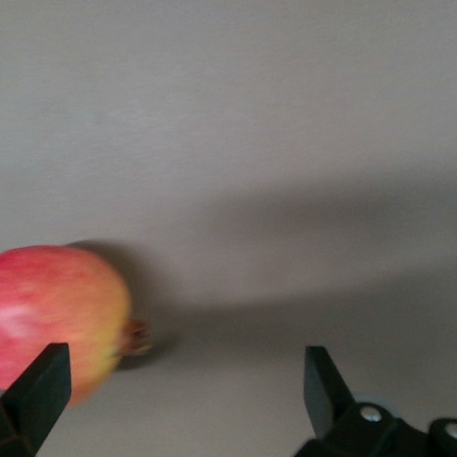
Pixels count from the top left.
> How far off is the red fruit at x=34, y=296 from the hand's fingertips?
0.067 metres
